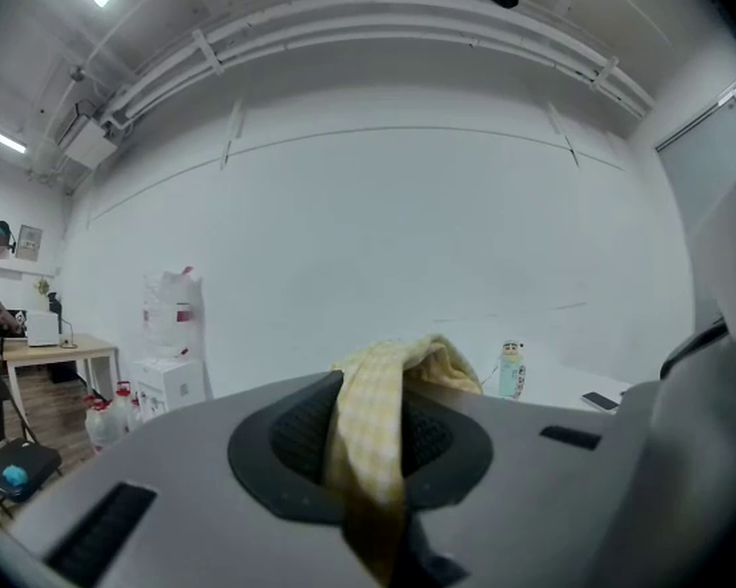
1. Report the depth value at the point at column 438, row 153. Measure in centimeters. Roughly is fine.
Roughly 93 centimeters.
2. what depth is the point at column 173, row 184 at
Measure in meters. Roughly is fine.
Roughly 0.98 meters.
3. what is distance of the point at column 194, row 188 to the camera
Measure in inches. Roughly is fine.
Roughly 38 inches.
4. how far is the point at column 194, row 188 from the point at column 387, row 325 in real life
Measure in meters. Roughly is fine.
Roughly 1.52 meters.
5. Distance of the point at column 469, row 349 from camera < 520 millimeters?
No.
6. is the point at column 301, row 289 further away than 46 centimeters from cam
Yes.
